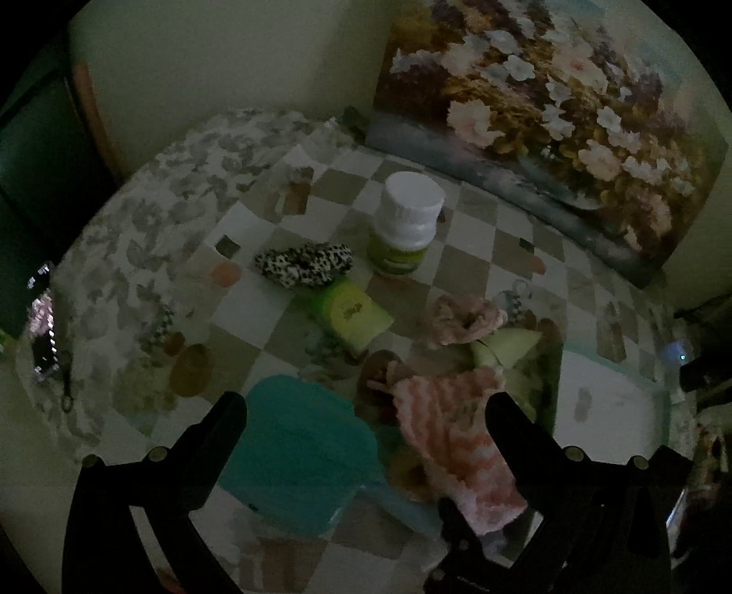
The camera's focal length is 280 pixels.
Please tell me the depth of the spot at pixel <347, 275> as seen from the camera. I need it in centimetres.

28.9 centimetres.

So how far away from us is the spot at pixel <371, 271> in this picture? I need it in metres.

0.294 metres.

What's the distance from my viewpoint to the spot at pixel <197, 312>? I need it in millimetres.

245 millimetres.

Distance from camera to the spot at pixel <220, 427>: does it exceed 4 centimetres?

Yep.

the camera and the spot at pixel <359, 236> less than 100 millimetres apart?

Nope.

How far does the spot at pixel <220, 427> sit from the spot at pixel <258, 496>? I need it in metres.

0.072 metres.

